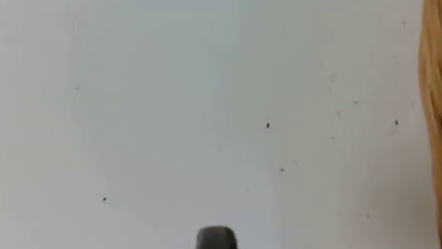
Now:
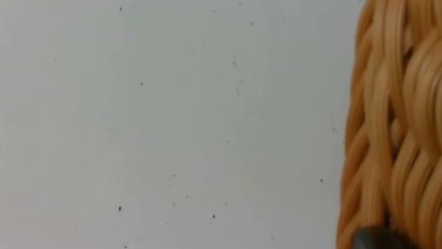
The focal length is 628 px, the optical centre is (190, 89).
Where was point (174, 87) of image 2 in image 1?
out of view
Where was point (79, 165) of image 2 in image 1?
[213, 71]
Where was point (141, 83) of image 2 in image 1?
out of view
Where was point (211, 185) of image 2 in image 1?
[390, 76]
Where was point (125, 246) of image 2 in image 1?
[286, 161]
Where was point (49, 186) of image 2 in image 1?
[182, 100]
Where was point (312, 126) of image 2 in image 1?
out of view
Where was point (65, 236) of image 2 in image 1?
[210, 155]
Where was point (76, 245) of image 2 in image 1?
[226, 164]
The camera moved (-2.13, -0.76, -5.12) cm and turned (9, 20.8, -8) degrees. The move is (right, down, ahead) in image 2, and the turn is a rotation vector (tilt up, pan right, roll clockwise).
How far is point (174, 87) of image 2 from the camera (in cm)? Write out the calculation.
Same point in image 1: out of view, so can't triangulate
Depth ≈ 23.8 cm
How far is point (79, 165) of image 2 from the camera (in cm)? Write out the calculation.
Same point in image 1: (213, 71)
Lens distortion: small
Without the rotation = (213, 71) rotated by (-9, -20.8, 8) degrees = (-28, 159)
Shift in x = -28 − 79 = -107 px
Pixels from centre = -28 − 190 = -218 px
Depth = (focal length × move right − pixels from centre × move ahead) / shift = (628 × (-2.13) − (-218) × (-5.12)) / (-107) = (-1337.64 − 1116.16) / (-107) = -2453.8 / (-107) = 22.9 cm
